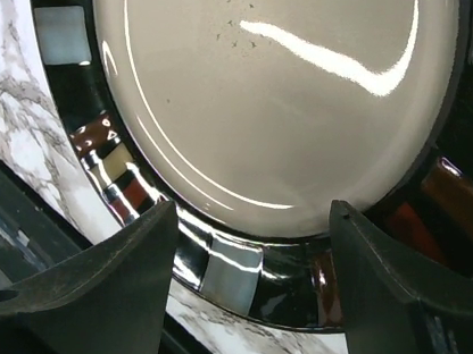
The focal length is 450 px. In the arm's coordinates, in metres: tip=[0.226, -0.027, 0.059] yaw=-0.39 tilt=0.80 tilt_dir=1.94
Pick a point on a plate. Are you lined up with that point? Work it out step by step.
Plate: at (268, 49)
Where the gripper would land if it went straight down: (291, 188)
Offset right in the image ~ -0.011 m
Offset up in the image ~ 0.050 m
Image right, in the arm's axes = (cos(yaw), sin(yaw)) = (cos(-0.39), sin(-0.39)) = (0.925, -0.380)
Image up, in the arm's axes = (-sin(yaw), cos(yaw)) = (0.380, 0.925)
Move = offset right * image right + offset up * image up = -0.011 * (0.925, -0.380) + 0.050 * (0.380, 0.925) = (0.009, 0.050) m
Goal = tip + move = (0.226, -0.027) + (0.009, 0.050) = (0.235, 0.023) m
Length of the move = sqrt(0.009**2 + 0.050**2) = 0.051 m
Lined up (within 0.02 m)? 0.051 >= 0.02, so no
